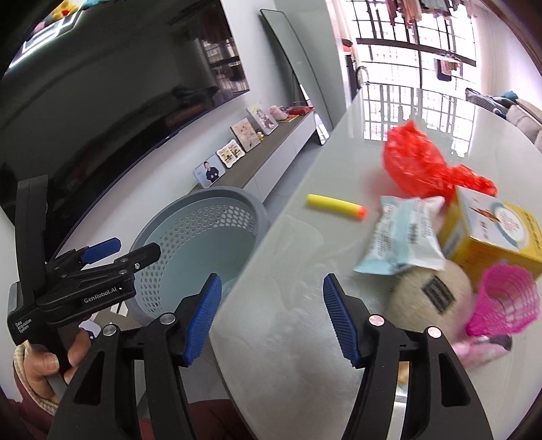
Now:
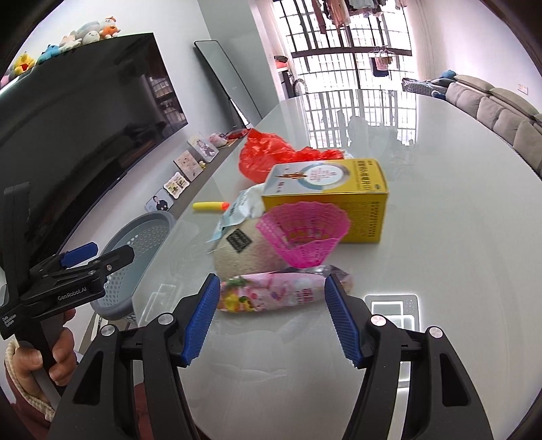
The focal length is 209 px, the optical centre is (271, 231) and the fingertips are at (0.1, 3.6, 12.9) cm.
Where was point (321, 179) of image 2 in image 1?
[512, 231]
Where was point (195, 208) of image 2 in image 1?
[310, 202]
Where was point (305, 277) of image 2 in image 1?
[493, 349]
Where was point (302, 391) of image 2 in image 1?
out of view
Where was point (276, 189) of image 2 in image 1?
[481, 231]
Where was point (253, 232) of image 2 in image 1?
[457, 286]
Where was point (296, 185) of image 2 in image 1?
[497, 232]
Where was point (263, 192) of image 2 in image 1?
[471, 232]
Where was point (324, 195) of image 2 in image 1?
[519, 256]
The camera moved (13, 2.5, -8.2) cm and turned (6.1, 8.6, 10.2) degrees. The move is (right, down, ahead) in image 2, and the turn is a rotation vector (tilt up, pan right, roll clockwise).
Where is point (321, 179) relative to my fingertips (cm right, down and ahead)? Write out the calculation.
Same point in image 1: (512, 231)
Lens distortion: too large to triangulate
Depth ≈ 18.8 cm
Right of the camera ≈ 4.7 cm
Down from the camera ≈ -4.9 cm
From the fingertips = (right, down, depth) - fingertips = (4.7, -4.9, 18.8) - (0.1, 3.6, 12.9) = (4.6, -8.5, 5.9) cm
Between the fingers? no
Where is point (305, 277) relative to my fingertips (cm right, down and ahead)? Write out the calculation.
Same point in image 1: (493, 349)
Lens distortion: too large to triangulate
Depth ≈ 15.5 cm
Right of the camera ≈ 2.6 cm
Down from the camera ≈ 3.6 cm
From the fingertips = (right, down, depth) - fingertips = (2.6, 3.6, 15.5) - (0.1, 3.6, 12.9) = (2.5, 0.0, 2.6) cm
Between the fingers? no
